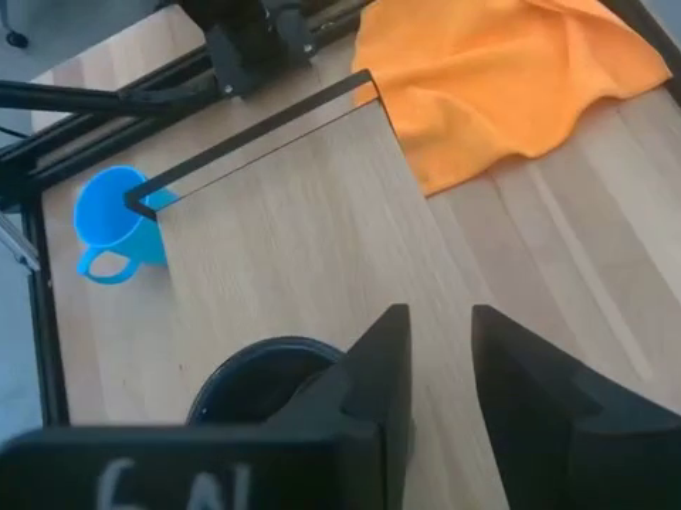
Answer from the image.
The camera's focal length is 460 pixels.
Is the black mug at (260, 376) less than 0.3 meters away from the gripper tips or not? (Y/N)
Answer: Y.
